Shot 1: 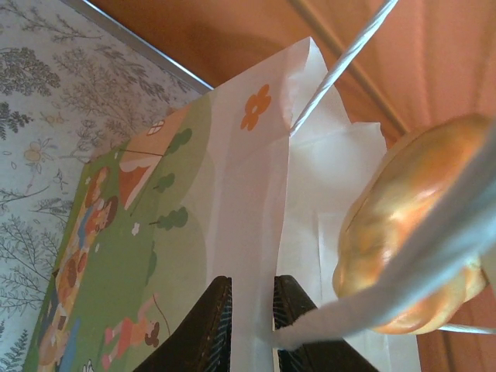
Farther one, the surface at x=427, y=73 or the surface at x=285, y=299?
The more distant is the surface at x=427, y=73.
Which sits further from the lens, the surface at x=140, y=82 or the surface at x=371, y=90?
That would be the surface at x=371, y=90.
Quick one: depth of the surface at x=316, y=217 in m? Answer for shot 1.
Close to 0.242 meters.
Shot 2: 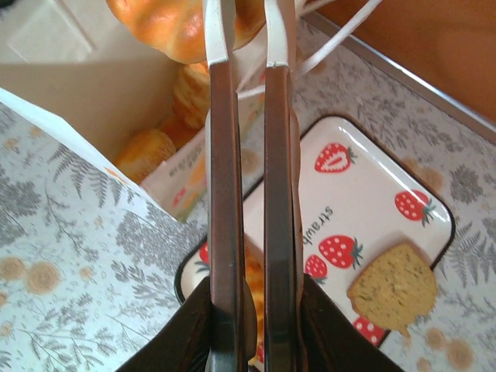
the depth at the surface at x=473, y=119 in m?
It's roughly 0.503 meters from the lens.
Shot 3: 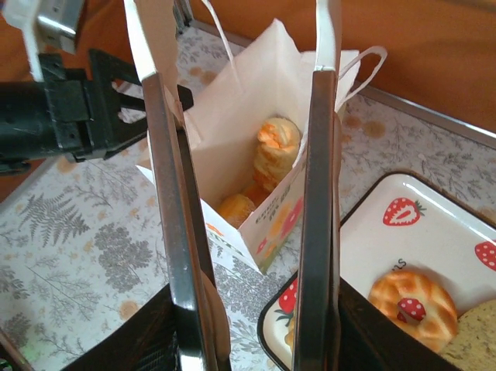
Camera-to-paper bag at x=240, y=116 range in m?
Somewhere near 0.356 meters.
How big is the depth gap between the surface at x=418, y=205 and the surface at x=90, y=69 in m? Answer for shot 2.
It's 0.231 meters deeper.
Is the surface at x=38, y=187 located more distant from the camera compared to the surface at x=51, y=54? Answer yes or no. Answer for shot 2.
yes
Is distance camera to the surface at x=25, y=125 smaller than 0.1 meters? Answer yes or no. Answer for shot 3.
no
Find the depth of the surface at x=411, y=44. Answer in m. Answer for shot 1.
0.437 meters.
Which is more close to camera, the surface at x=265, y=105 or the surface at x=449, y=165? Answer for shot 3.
The surface at x=265, y=105 is nearer the lens.
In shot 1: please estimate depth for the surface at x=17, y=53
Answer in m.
0.296 meters.
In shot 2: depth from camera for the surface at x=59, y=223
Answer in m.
Somewhere near 0.393 meters.
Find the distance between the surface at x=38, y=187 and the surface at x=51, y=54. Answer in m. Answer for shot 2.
The distance is about 0.277 meters.
